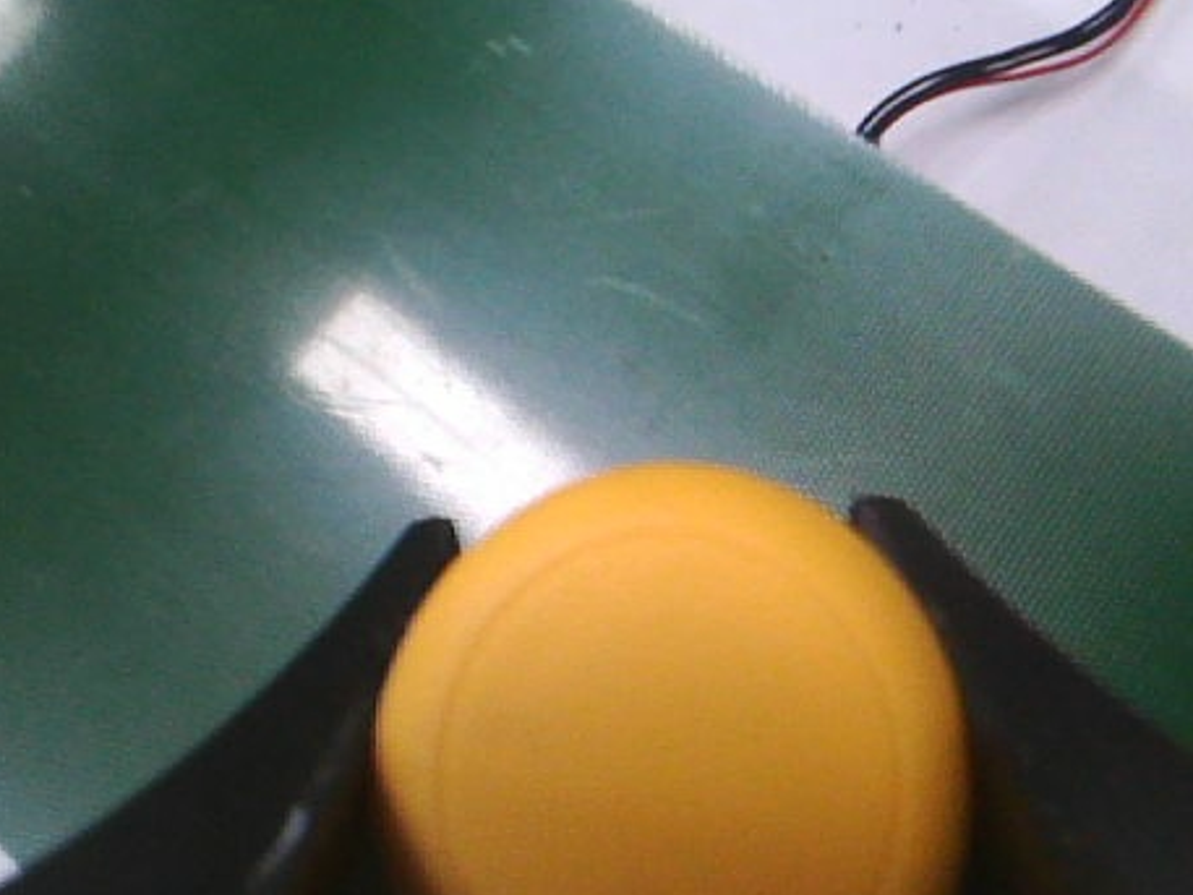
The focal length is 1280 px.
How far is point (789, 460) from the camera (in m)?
0.17
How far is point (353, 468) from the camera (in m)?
0.18
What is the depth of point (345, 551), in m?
0.17
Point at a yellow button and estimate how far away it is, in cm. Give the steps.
Location: (672, 700)
Edges: (385, 690), (954, 690)
Size in the image = 954 - 385 = 569 px
Actual size: about 3.7 cm
Depth = focal length * actual size / size in the image = 1280 * 3.7 / 569 = 8.3 cm
